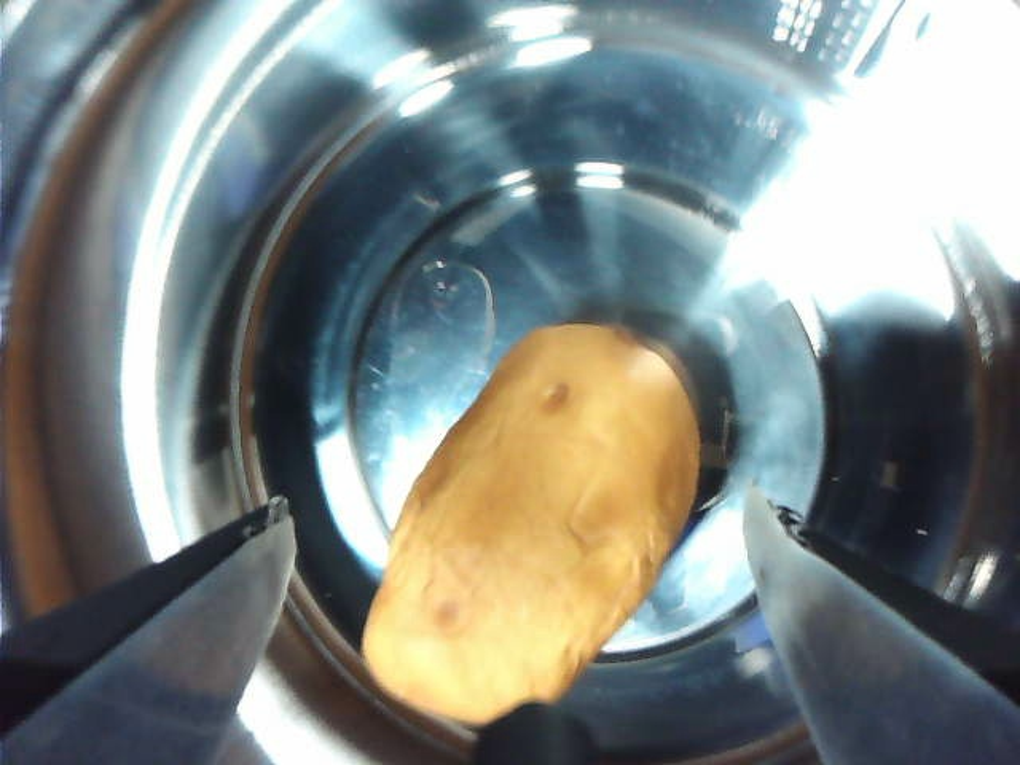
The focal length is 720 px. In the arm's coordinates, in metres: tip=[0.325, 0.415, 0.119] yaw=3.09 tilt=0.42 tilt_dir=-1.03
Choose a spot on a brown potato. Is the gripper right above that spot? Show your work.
Brown potato: at (542, 510)
Spot straight below the gripper: (522, 518)
Offset right in the picture ≈ 0.004 m
Offset up in the picture ≈ 0.001 m
Picture right, in the arm's axes = (cos(yaw), sin(yaw)) = (cos(3.09), sin(3.09)) = (-0.999, 0.052)
Picture up, in the arm's axes = (-sin(yaw), cos(yaw)) = (-0.052, -0.999)
Move = offset right × picture right + offset up × picture up = 0.004 × (-0.999, 0.052) + 0.001 × (-0.052, -0.999) = (-0.004, -0.001) m
Goal = tip + move = (0.325, 0.415) + (-0.004, -0.001) = (0.321, 0.414) m
Length of the move = √((-0.004)² + (-0.001)²) = 0.004 m
Lined up (within 0.02 m)? 0.004 < 0.02, so yes
